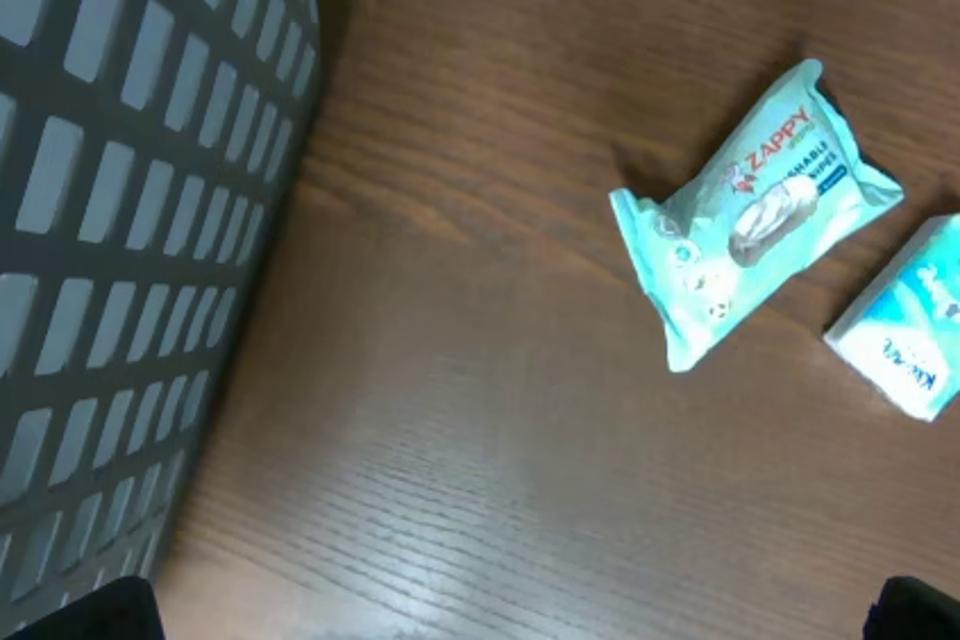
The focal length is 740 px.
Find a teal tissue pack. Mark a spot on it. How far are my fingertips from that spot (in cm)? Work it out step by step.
Where the fingertips would meet: pixel (499, 620), depth ≈ 9.5 cm
Teal tissue pack: pixel (786, 191), depth ≈ 29.6 cm
Ahead = object depth − fingertip depth = 29.6 − 9.5 = 20.1 cm
Right of the fingertips ≈ 11.3 cm
Down from the fingertips ≈ -10.1 cm
Total distance = √(ahead² + right² + down²) = √(20.1² + 11.3² + (-10.1)²) = 25.2 cm
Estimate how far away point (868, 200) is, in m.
0.303
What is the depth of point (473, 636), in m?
0.352
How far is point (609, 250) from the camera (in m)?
0.340
